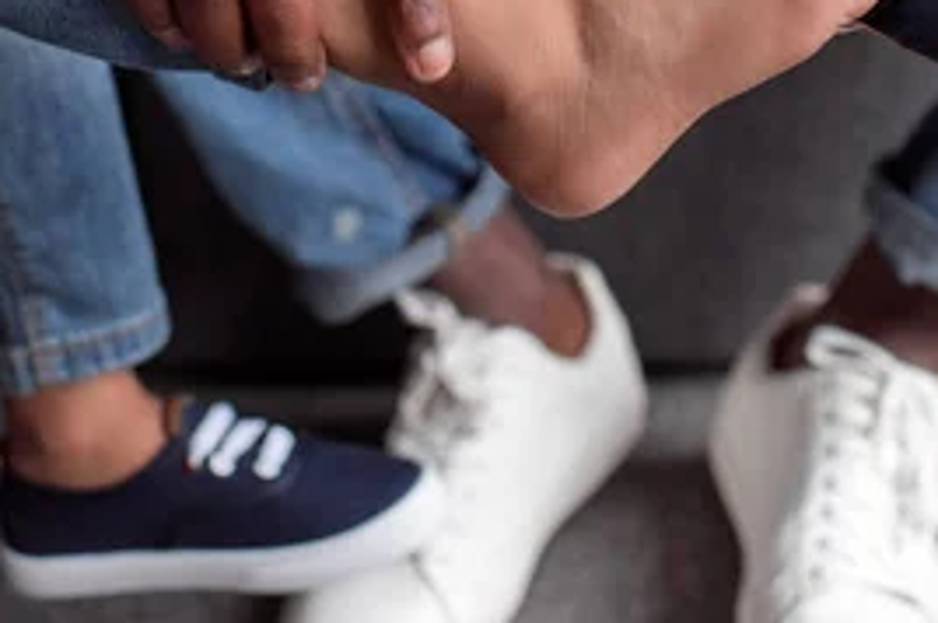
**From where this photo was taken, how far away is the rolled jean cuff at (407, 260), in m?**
1.26 meters

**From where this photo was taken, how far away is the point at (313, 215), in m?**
1.23 meters

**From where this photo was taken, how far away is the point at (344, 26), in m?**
0.97 meters

